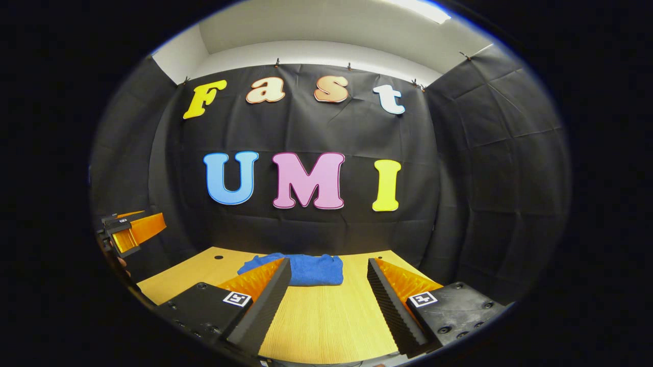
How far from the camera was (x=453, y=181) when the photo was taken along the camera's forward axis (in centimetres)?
77.7

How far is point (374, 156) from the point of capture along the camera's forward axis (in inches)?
31.43

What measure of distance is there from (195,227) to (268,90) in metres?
1.000

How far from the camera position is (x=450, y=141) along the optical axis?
754mm

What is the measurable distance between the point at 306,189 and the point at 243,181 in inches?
12.67

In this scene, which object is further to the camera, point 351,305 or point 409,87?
point 409,87

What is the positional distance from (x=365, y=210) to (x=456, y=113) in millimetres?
890

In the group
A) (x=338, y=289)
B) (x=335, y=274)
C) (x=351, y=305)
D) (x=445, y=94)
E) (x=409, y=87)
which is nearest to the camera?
(x=351, y=305)

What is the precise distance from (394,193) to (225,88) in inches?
47.13

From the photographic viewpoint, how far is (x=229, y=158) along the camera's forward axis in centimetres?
70.8

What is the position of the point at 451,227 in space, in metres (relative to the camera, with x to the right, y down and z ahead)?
(0.737, 0.267, 0.755)

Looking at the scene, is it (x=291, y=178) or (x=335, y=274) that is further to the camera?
(x=291, y=178)

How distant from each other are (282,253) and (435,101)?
1466 mm

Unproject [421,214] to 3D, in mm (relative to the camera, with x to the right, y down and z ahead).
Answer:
(562, 184, 863)

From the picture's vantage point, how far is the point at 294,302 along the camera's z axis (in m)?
0.406

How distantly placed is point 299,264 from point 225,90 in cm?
115.4

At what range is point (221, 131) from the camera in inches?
26.92

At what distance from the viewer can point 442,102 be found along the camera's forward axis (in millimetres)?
743

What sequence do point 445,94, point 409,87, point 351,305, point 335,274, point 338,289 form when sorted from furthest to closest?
point 409,87 → point 445,94 → point 335,274 → point 338,289 → point 351,305

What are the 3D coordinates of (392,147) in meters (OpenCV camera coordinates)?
(0.346, -0.251, 0.812)

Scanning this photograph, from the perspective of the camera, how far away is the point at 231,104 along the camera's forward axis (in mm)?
674

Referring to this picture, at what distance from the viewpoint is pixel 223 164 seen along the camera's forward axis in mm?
703

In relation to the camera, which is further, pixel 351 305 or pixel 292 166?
pixel 292 166
